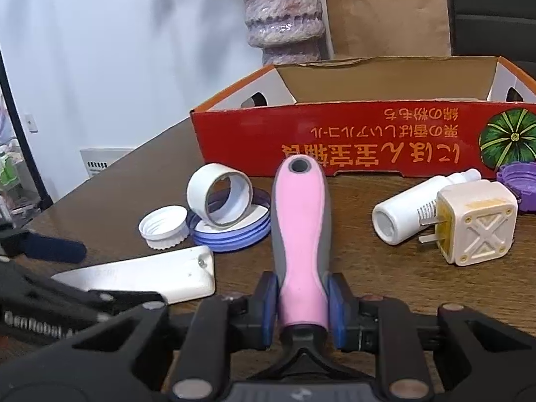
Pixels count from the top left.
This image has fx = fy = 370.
Of the two ends of the x-interval covering the tape roll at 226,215 and the beige plug cube at 476,215, which, left or right, is set by the beige plug cube at 476,215?
Answer: Right.
Sorting the beige plug cube at 476,215 and the tape roll by pixel x in descending order, which comes first, the tape roll or the beige plug cube at 476,215?
Answer: The beige plug cube.
Which of the pink-and-grey handle or the tape roll would a ball rolled straight from the camera at constant speed take longer to hit, if aimed at each in turn?
Answer: The tape roll.
If I tell someone to run a cable straight from the camera to one object, which needs more cable, the pink-and-grey handle or the tape roll?
Answer: The tape roll.
